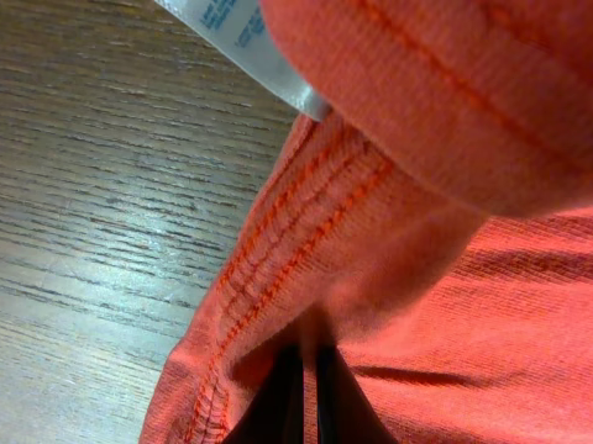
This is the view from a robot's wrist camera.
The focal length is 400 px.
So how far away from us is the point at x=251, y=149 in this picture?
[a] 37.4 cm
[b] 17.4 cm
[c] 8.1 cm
c

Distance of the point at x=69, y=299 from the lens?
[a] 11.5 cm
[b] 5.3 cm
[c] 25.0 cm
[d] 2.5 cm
a

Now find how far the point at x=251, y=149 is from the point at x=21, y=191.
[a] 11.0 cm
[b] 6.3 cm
b

